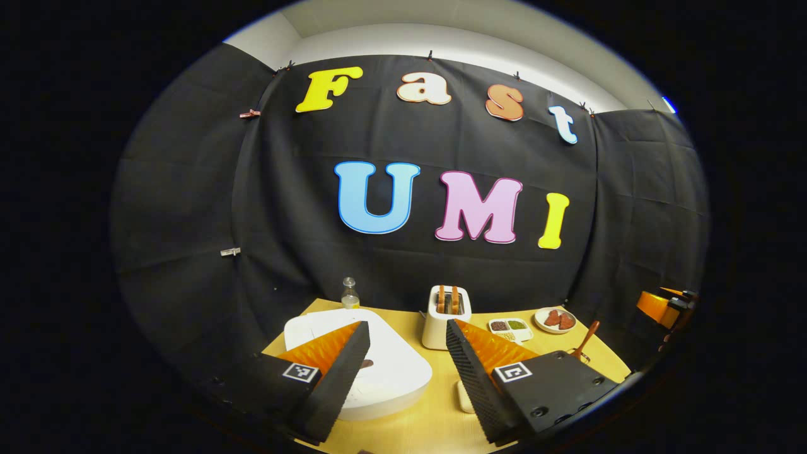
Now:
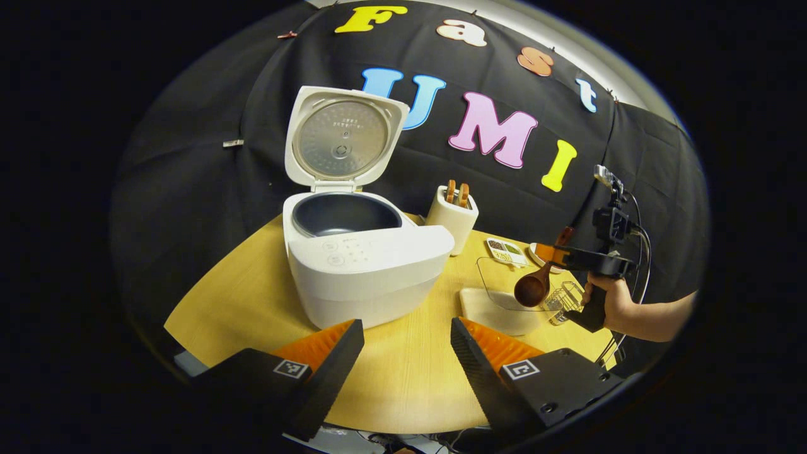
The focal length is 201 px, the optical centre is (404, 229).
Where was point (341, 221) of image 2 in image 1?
hidden
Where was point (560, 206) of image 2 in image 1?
[562, 259]
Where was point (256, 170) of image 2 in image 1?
[260, 278]
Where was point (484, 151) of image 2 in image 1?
[473, 236]
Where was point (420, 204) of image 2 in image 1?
[418, 300]
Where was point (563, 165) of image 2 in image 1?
[558, 219]
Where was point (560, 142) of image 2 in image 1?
[549, 196]
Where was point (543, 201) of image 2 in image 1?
[543, 263]
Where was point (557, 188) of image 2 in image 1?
[556, 244]
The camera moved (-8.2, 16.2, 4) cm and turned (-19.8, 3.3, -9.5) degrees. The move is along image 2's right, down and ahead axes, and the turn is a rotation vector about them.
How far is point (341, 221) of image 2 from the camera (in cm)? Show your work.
In image 1: hidden, so can't triangulate
Depth by eye: about 44.7 cm
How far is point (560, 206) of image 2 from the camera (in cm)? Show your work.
In image 1: (562, 259)
Lens distortion: too large to triangulate
Depth by eye: about 82.8 cm
